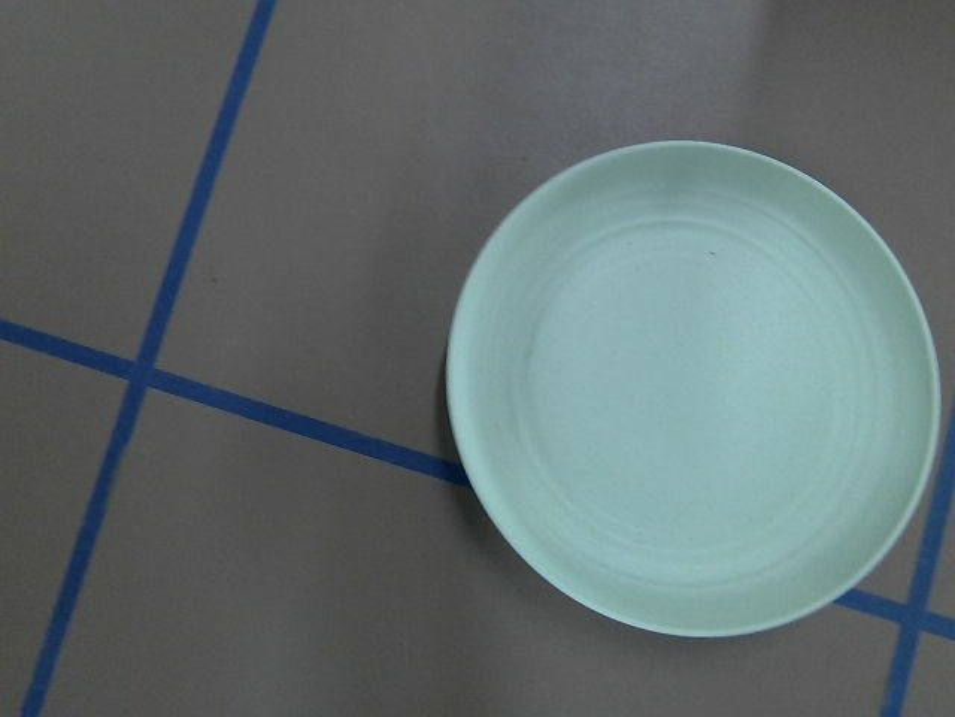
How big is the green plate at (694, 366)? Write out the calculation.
Real size: about 22.9 cm
Opposite edges: (515, 210), (872, 568)
Apparent size = sqrt((872 - 515)^2 + (568 - 210)^2) = 506 px
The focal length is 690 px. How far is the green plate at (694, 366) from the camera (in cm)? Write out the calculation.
Distance = focal length * real size / apparent size = 690 * 22.9 / 506 = 31.2 cm
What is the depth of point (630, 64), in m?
0.357
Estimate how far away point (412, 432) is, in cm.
35.2
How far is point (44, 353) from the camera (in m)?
0.371
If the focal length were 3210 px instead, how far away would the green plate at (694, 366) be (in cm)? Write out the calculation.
Distance = focal length * real size / apparent size = 3210 * 22.9 / 506 = 145.3 cm
